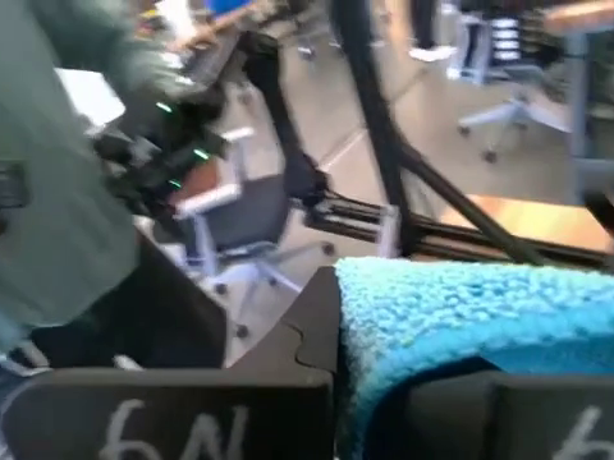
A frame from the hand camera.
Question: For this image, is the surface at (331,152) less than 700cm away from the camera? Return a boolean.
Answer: True

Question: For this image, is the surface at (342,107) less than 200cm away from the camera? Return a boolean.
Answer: False

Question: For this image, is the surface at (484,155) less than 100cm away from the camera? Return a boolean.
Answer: False

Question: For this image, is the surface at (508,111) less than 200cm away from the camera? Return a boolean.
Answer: False

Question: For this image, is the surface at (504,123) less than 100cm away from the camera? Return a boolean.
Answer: False

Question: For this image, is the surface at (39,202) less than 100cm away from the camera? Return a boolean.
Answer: True

